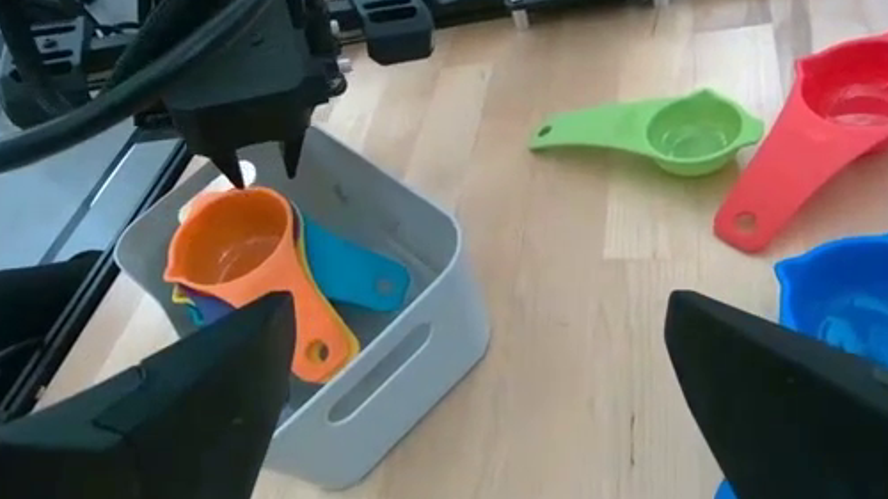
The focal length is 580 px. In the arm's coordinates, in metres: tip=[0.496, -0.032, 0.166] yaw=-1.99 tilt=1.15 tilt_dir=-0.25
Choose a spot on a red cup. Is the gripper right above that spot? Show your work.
Red cup: at (855, 100)
Going straight down, the gripper lands: below the image
Gap right in the image ≈ 0.175 m
Gap up in the image ≈ 0.196 m
Image right, in the arm's axes = (cos(yaw), sin(yaw)) = (cos(-1.99), sin(-1.99)) = (-0.407, -0.913)
Image up, in the arm's axes = (-sin(yaw), cos(yaw)) = (0.913, -0.407)
Move = gap right × image right + gap up × image up = 0.175 × (-0.407, -0.913) + 0.196 × (0.913, -0.407) = (0.108, -0.240) m
New position = tip + move = (0.496, -0.032) + (0.108, -0.240) = (0.604, -0.272) m
Distance to move = √(0.108² + (-0.240)²) = 0.263 m
Lined up (within 0.02 m)? 0.263 ≥ 0.02, so no
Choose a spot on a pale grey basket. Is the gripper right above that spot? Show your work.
Pale grey basket: at (412, 313)
Going straight down, the gripper lands: below the image
Gap right in the image ≈ -0.049 m
Gap up in the image ≈ 0.076 m
Image right, in the arm's axes = (cos(yaw), sin(yaw)) = (cos(-1.99), sin(-1.99)) = (-0.407, -0.913)
Image up, in the arm's axes = (-sin(yaw), cos(yaw)) = (0.913, -0.407)
Move = gap right × image right + gap up × image up = -0.049 × (-0.407, -0.913) + 0.076 × (0.913, -0.407) = (0.089, 0.014) m
New position = tip + move = (0.496, -0.032) + (0.089, 0.014) = (0.585, -0.018) m
Distance to move = √(0.089² + 0.014²) = 0.090 m
Lined up (within 0.02 m)? 0.090 ≥ 0.02, so no
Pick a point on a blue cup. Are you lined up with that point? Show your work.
Blue cup: at (864, 304)
Going straight down, the gripper lands: below the image
Gap right in the image ≈ 0.129 m
Gap up in the image ≈ 0.083 m
Image right, in the arm's axes = (cos(yaw), sin(yaw)) = (cos(-1.99), sin(-1.99)) = (-0.407, -0.913)
Image up, in the arm's axes = (-sin(yaw), cos(yaw)) = (0.913, -0.407)
Move = gap right × image right + gap up × image up = 0.129 × (-0.407, -0.913) + 0.083 × (0.913, -0.407) = (0.023, -0.152) m
New position = tip + move = (0.496, -0.032) + (0.023, -0.152) = (0.519, -0.184) m
Distance to move = √(0.023² + (-0.152)²) = 0.154 m
Lined up (within 0.02 m)? 0.154 ≥ 0.02, so no
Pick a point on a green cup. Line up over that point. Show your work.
Green cup: at (661, 137)
Going straight down, the gripper lands: below the image
Gap right in the image ≈ 0.079 m
Gap up in the image ≈ 0.205 m
Image right, in the arm's axes = (cos(yaw), sin(yaw)) = (cos(-1.99), sin(-1.99)) = (-0.407, -0.913)
Image up, in the arm's axes = (-sin(yaw), cos(yaw)) = (0.913, -0.407)
Move = gap right × image right + gap up × image up = 0.079 × (-0.407, -0.913) + 0.205 × (0.913, -0.407) = (0.155, -0.156) m
New position = tip + move = (0.496, -0.032) + (0.155, -0.156) = (0.651, -0.188) m
Distance to move = √(0.155² + (-0.156)²) = 0.220 m
Lined up before the move (within 0.02 m)? 0.220 ≥ 0.02, so no
